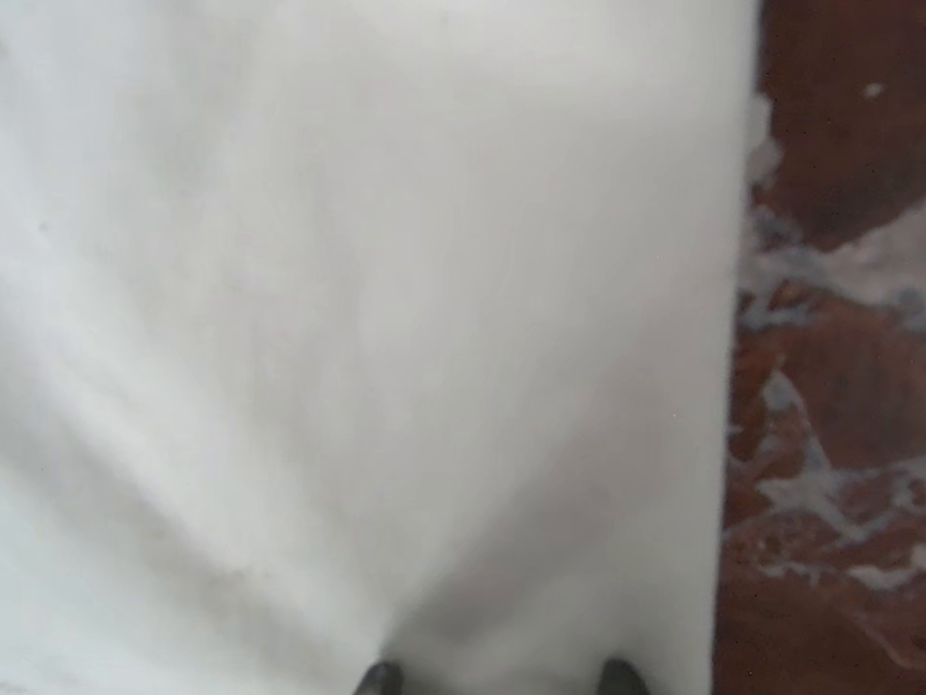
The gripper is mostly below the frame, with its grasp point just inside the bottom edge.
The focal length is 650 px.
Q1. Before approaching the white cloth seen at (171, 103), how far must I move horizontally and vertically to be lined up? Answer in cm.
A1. left 3.3 centimeters, up 7.6 centimeters

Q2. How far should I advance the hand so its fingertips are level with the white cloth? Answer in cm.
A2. 1.0 centimeters

